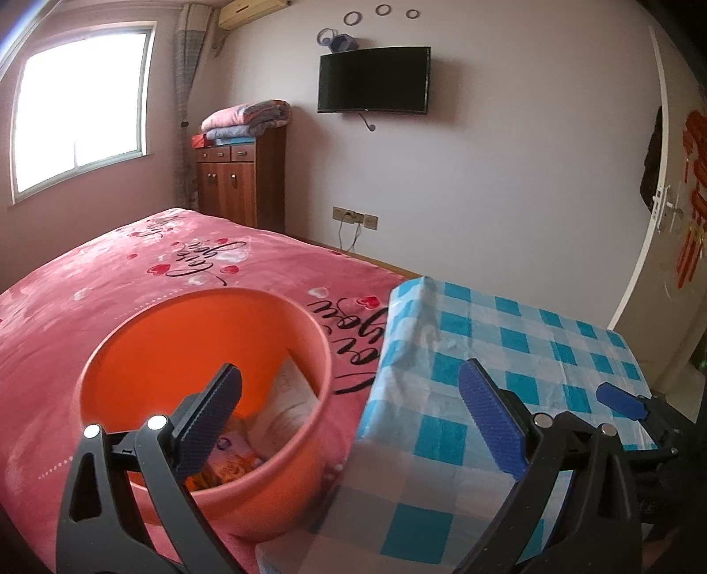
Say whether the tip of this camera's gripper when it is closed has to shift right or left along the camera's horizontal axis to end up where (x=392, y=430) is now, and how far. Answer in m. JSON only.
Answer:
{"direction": "right", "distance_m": 0.045}

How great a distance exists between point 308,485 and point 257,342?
0.493ft

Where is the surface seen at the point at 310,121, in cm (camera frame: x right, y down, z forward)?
(-27.5, -116.9, 163.0)

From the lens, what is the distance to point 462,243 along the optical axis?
148.4cm

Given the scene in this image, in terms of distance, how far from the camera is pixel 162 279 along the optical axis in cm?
67.1

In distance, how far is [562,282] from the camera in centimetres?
122.8

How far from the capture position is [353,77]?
4.106 feet

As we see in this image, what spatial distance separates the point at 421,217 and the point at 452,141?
0.501 metres

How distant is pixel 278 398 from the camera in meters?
0.227

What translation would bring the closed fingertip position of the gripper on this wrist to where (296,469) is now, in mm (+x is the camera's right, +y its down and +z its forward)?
(-33, 78, 8)

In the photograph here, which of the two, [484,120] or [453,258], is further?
[453,258]

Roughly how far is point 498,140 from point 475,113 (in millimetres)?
191

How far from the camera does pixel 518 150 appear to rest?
3.552ft

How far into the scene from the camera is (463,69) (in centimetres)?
100.8

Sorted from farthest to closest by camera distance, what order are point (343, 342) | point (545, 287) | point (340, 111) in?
point (340, 111), point (545, 287), point (343, 342)

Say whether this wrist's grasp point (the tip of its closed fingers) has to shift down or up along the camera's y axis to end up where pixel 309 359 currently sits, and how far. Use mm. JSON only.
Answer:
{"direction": "down", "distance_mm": 27}

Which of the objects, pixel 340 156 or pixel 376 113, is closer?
pixel 376 113

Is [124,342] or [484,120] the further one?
[484,120]

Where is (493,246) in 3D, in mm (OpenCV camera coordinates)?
(824, -238, 1387)

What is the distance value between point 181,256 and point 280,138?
1372 millimetres

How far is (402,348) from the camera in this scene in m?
0.364

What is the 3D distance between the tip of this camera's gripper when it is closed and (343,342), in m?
0.419

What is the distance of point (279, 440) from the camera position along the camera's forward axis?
8.52 inches

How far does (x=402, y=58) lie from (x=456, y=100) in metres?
0.379

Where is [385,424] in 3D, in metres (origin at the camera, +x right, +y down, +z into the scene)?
(0.038, 0.145, 0.262)

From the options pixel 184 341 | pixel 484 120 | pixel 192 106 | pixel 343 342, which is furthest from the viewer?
pixel 192 106

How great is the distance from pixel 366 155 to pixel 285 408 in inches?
64.60
